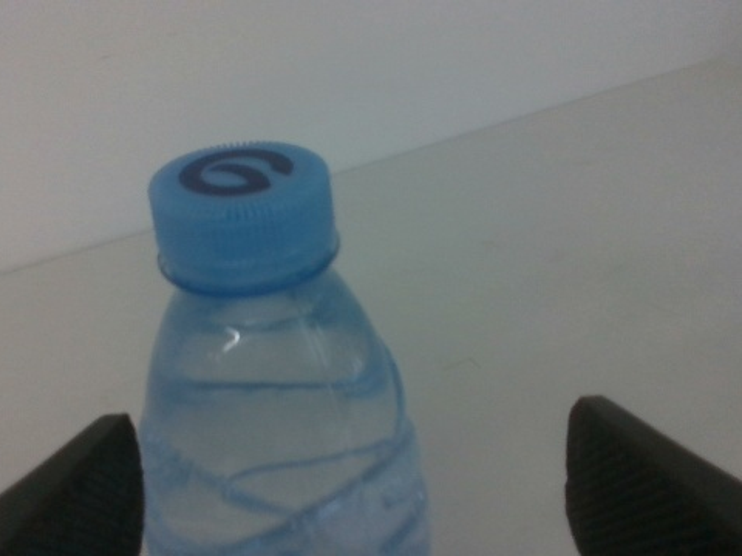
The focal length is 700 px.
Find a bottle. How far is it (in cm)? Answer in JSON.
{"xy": [279, 448], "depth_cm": 28.5}
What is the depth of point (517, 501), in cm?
25.5
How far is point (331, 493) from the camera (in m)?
0.263
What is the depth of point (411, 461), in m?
0.274
